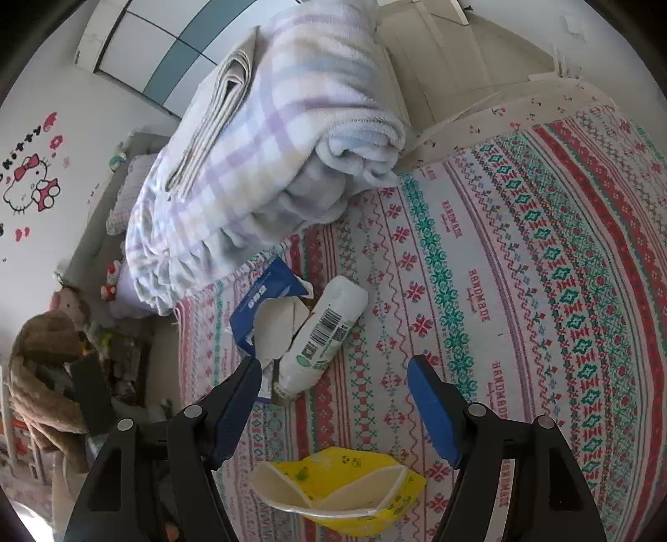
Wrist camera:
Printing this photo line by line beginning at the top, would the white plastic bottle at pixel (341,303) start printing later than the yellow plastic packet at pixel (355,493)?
no
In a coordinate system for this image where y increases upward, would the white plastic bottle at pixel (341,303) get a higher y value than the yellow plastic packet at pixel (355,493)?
yes
